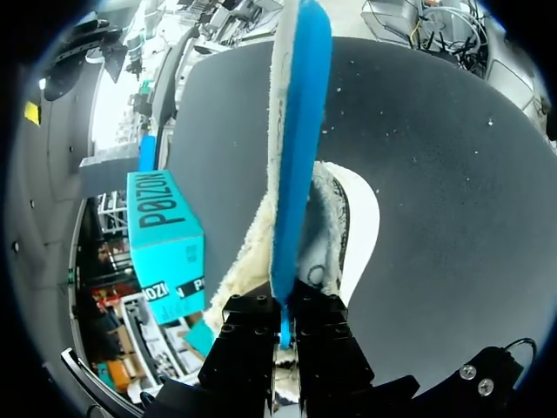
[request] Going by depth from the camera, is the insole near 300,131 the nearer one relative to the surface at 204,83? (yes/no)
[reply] yes
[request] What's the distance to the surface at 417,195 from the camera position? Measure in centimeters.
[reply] 10.0 centimeters
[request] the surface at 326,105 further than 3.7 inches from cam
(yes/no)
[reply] yes
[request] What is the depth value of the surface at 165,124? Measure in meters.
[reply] 0.901 meters
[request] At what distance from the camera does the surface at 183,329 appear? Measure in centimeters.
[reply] 162.8 centimeters
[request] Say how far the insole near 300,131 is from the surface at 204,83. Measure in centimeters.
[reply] 41.5 centimeters
